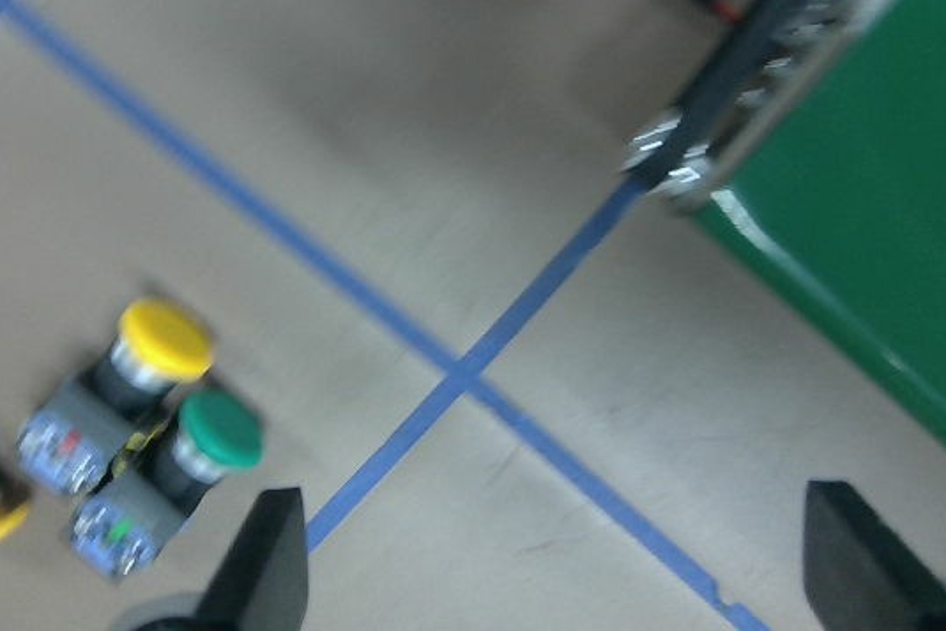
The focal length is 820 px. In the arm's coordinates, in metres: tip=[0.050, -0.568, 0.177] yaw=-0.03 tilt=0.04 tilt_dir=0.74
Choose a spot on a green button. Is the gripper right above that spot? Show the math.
Green button: pixel (218, 423)
Going straight down, the gripper lands at: (503, 310)
Gap right in the picture ~ -0.115 m
Gap up in the picture ~ -0.038 m
Picture right, in the arm's axes = (cos(yaw), sin(yaw)) = (cos(-0.03), sin(-0.03)) = (1.000, -0.030)
Picture up, in the arm's axes = (-sin(yaw), cos(yaw)) = (0.030, 1.000)
Move = gap right * picture right + gap up * picture up = -0.115 * (1.000, -0.030) + (-0.038) * (0.030, 1.000) = (-0.116, -0.035) m
Target = tip + move = (0.050, -0.568) + (-0.116, -0.035) = (-0.066, -0.603) m
Distance to move = sqrt((-0.116)**2 + (-0.035)**2) = 0.121 m
Lined up (within 0.02 m)? 0.121 >= 0.02, so no
